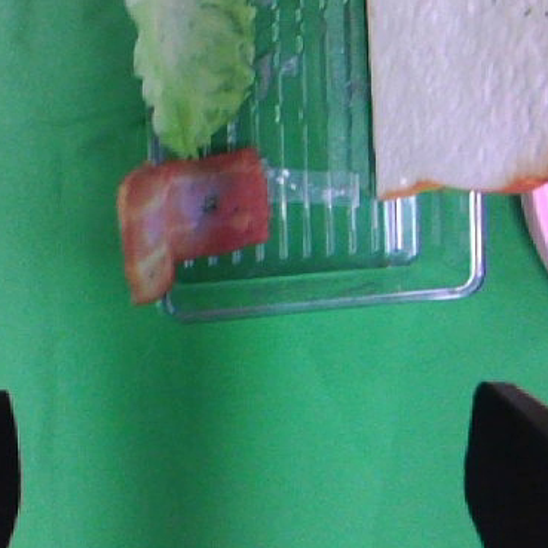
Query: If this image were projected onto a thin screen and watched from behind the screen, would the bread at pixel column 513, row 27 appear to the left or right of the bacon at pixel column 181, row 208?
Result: left
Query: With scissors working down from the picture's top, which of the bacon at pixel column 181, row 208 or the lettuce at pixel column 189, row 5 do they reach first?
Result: the lettuce
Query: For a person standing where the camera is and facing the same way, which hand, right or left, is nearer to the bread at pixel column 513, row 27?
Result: right
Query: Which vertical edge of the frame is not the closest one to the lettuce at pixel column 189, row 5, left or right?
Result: right
